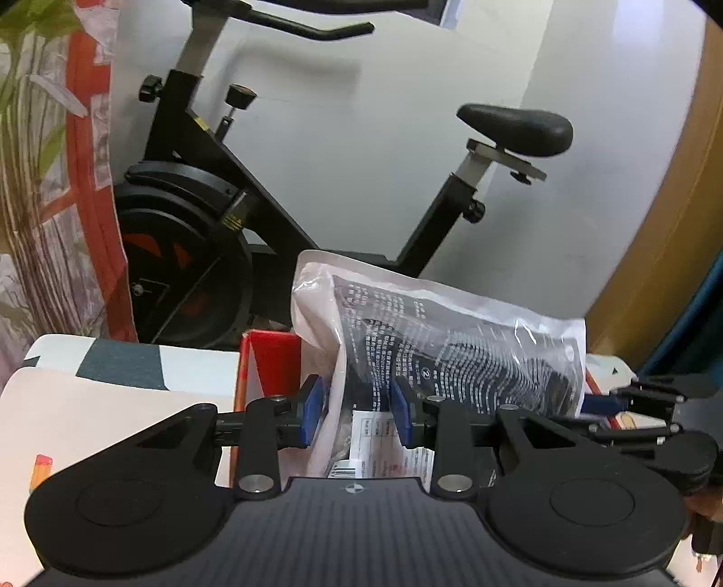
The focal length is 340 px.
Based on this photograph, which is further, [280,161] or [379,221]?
[379,221]

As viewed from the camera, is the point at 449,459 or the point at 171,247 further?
the point at 171,247

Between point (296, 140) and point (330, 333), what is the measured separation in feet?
2.622

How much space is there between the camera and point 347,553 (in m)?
0.042

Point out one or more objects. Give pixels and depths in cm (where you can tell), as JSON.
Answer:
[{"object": "black exercise bike", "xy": [234, 198], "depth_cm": 58.1}, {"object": "clear plastic bag", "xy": [452, 352]}, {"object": "open red box", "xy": [267, 365], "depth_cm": 21.9}]

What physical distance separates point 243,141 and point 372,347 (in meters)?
0.823

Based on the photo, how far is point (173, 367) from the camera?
306 millimetres

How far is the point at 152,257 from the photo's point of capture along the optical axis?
613 mm

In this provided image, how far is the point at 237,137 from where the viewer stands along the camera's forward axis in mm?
760

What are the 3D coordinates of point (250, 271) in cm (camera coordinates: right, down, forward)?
(-22.6, -7.0, 69.1)

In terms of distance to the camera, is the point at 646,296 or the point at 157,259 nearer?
the point at 646,296

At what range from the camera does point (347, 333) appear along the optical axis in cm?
14.2

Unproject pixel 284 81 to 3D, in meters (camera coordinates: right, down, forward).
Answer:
(-0.179, -0.550, 0.687)

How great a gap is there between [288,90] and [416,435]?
85.5 centimetres

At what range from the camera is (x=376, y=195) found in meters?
0.920

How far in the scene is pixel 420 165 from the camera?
0.880 metres

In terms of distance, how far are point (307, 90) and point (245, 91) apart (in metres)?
0.305

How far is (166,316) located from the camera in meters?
0.689
